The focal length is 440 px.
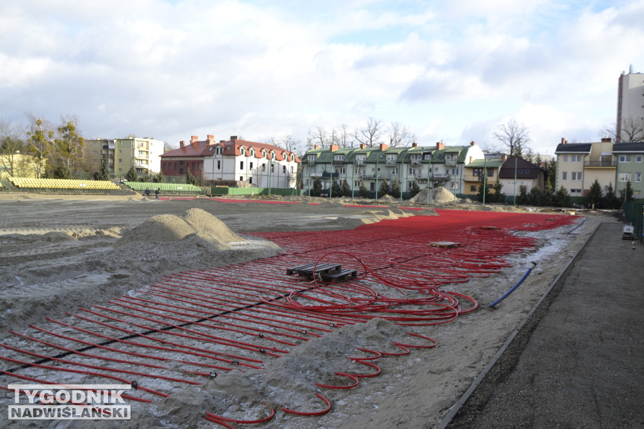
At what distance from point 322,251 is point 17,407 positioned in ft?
34.4

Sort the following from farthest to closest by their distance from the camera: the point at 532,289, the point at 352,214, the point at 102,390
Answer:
the point at 352,214, the point at 532,289, the point at 102,390

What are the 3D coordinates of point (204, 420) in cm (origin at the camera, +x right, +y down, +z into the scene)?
(-107, 186, 401)

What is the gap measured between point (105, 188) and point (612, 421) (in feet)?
208

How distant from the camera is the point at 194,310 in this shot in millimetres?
7531

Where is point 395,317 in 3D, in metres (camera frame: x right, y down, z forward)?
(1.23, 1.72, 7.36)

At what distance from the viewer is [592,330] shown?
6.25m

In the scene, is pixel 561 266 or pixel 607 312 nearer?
pixel 607 312

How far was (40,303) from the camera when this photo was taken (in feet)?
23.3

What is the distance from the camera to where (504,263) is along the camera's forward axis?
42.9ft

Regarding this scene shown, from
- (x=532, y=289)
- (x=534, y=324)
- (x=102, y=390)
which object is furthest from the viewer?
(x=532, y=289)

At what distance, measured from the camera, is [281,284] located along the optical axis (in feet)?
31.9

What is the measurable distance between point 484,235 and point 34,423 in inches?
771

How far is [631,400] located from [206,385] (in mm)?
4136

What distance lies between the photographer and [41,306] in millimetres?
7051

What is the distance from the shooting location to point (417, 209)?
135 ft

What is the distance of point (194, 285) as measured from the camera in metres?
9.37

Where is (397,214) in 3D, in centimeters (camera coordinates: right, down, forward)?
(577, -2, 3381)

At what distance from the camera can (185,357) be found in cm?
555

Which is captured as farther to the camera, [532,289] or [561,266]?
[561,266]

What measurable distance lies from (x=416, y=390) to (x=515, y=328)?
2.45m

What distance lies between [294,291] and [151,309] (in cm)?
273

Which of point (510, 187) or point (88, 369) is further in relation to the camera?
point (510, 187)
